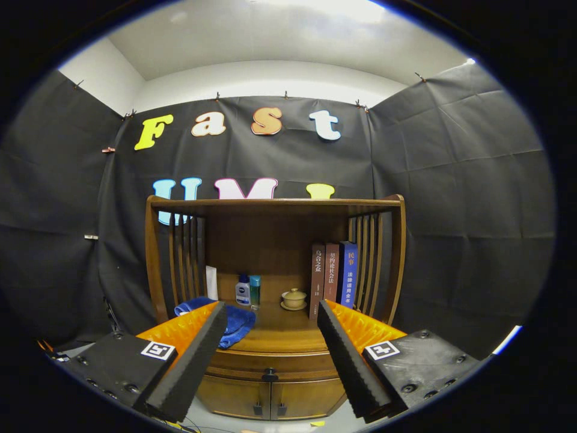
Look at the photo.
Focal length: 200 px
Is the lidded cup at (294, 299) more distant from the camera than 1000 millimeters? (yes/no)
No.
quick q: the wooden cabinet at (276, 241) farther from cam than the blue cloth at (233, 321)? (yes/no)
Yes.
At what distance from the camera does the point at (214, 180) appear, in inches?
About 41.3 inches.
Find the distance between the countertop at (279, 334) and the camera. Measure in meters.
About 0.426 meters.
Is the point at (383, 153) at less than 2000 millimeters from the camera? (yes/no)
Yes.
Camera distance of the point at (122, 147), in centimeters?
About 95.5 centimeters.
